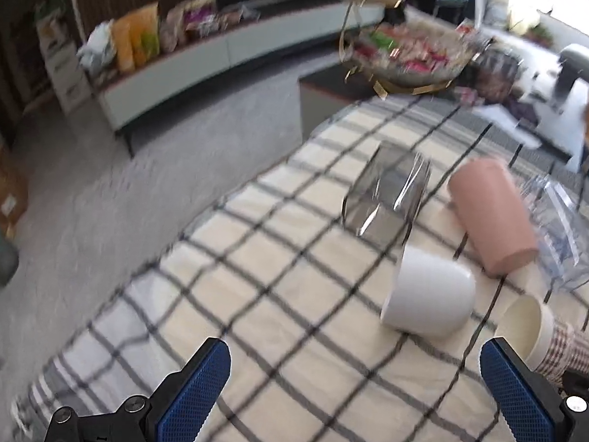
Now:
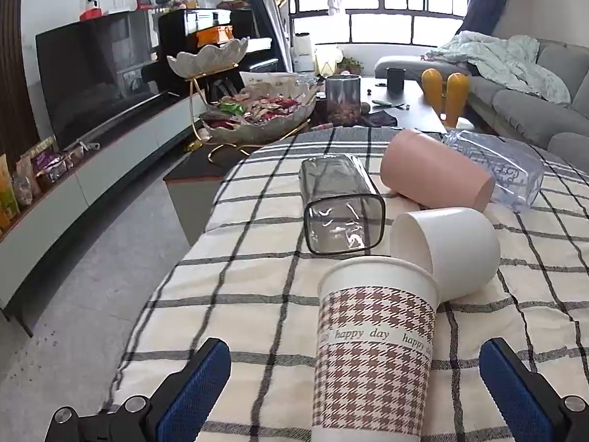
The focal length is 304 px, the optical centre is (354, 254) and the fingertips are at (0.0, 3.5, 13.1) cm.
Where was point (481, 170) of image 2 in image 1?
[531, 236]
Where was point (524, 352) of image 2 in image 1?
[425, 407]
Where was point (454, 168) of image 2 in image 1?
[506, 218]
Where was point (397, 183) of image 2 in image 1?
[459, 197]
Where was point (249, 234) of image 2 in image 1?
[315, 184]
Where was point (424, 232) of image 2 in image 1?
[399, 274]
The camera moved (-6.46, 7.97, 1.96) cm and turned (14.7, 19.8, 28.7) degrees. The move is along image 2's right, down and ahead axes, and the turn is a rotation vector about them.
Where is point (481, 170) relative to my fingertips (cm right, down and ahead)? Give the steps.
Match in image 1: (531, 236)
Lens distortion: large, but it mostly cancels out here
Without the rotation = (531, 236) rotated by (-14.7, -19.8, -28.7) degrees = (404, 261)
Parallax in y = 261 - 170 = 91 px
Pixels from centre = 261 - 254 = 7 px
Depth = (focal length × move down - pixels from centre × move ahead) / parallax = (304 × 7.97 - 7 × 1.96) / 91 = (2422.88 - 13.72) / 91 = 2409.16 / 91 = 26.5 cm
Right of the camera ≈ 12.1 cm
Down from the camera ≈ -8.0 cm
Offset = (right, down, depth) - fingertips = (12.1, -8.0, 26.5) - (0.0, 3.5, 13.1) = (12.1, -11.5, 13.4) cm
Between the fingers? no
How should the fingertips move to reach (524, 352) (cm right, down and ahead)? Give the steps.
Match in image 1: (425, 407)
Lens distortion: large, but it mostly cancels out here
Without the rotation = (425, 407) rotated by (-14.7, -19.8, -28.7) degrees = (416, 468)
Parallax in y = 468 - 352 = 116 px
Pixels from centre = 468 - 254 = 214 px
Depth = (focal length × move down - pixels from centre × move ahead) / parallax = (304 × 7.97 - 214 × 1.96) / 116 = (2422.88 - 419.44) / 116 = 2003.44 / 116 = 17.3 cm
Right of the camera ≈ 11.4 cm
Down from the camera ≈ 6.5 cm
Offset = (right, down, depth) - fingertips = (11.4, 6.5, 17.3) - (0.0, 3.5, 13.1) = (11.4, 3.0, 4.2) cm
Between the fingers? no
